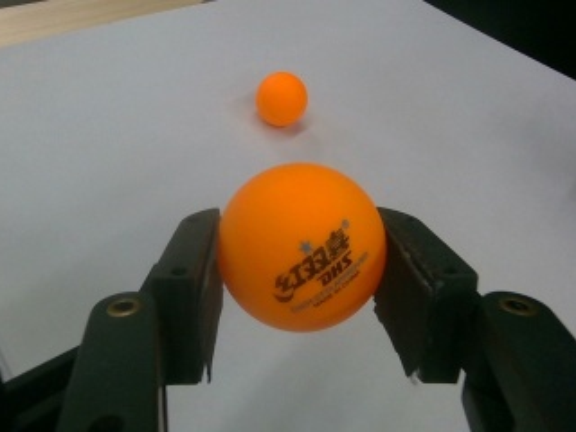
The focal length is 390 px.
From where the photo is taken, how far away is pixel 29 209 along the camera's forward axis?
21.4 centimetres

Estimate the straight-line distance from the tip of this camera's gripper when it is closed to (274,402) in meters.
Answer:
0.108

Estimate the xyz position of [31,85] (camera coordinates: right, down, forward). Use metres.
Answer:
(-0.191, -0.097, 0.275)

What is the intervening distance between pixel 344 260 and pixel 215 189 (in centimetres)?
19.6

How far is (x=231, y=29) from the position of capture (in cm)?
38.4

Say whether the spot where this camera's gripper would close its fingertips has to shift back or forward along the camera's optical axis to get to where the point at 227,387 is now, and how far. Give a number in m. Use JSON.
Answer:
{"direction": "forward", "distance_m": 0.070}

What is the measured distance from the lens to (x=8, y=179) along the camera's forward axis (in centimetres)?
22.3

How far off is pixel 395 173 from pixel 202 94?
0.166 metres

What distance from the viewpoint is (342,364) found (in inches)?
8.07

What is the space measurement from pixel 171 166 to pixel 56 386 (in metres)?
0.211

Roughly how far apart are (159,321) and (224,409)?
128mm

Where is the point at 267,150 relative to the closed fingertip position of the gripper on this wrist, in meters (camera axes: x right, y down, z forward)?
(-0.017, -0.056, 0.177)

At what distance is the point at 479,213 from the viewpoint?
30.3cm

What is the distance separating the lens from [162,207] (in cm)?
23.8

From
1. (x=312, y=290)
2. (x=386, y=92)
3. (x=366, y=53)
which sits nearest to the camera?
(x=312, y=290)

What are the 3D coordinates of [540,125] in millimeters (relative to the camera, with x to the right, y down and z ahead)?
(250, -90, 404)

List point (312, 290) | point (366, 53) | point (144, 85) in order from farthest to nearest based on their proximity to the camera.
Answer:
point (366, 53), point (144, 85), point (312, 290)

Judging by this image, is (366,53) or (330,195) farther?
(366,53)

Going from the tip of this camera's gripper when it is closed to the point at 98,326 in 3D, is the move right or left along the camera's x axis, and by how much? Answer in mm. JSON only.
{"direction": "left", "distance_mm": 32}

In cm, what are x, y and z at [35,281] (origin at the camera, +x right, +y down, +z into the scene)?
(-13.0, 3.4, 19.0)

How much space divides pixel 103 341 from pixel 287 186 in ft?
0.135

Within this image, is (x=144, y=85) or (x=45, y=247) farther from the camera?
(x=144, y=85)

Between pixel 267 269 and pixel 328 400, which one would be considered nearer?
pixel 267 269

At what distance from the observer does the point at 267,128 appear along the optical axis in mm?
305

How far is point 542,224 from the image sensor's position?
312 millimetres

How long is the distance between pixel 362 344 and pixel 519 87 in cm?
37.7

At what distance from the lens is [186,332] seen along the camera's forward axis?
0.072m
